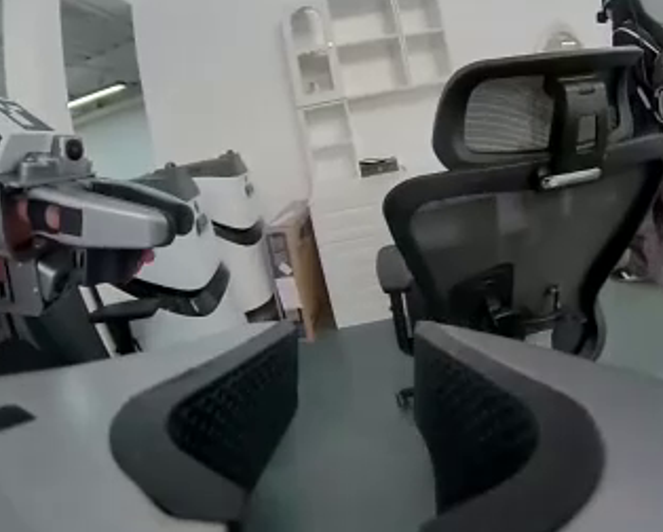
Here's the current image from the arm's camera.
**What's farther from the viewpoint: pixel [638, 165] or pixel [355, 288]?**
Pixel [355, 288]

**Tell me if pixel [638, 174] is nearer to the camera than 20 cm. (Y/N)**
N

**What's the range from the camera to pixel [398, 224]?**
47.6 cm

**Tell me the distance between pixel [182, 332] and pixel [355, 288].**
95.0 cm

